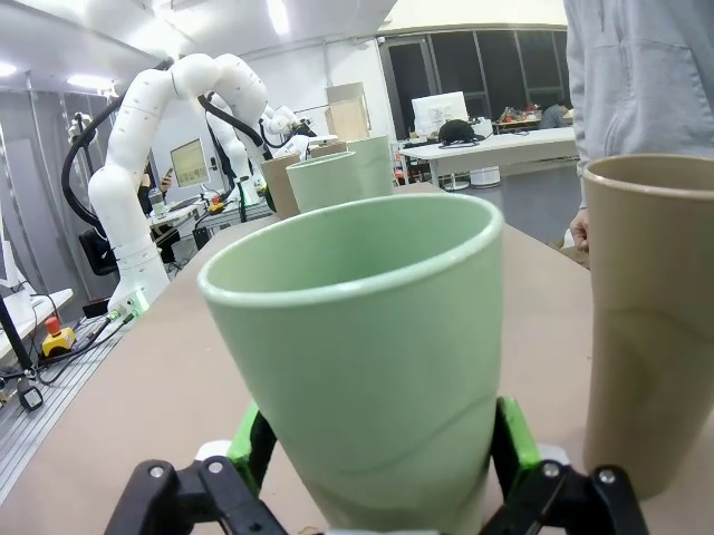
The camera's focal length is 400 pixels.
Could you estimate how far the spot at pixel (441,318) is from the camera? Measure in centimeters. It's roughly 7.6 centimeters from the lens.
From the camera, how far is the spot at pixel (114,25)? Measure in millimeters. It's 2845 millimeters away.
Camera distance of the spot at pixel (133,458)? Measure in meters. Somewhere near 0.266 meters.
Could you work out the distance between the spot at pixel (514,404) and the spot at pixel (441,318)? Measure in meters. Best guess: 0.062 meters.
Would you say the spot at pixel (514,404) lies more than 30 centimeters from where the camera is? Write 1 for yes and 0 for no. 0
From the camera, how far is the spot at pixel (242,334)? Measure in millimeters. It's 82 millimeters away.
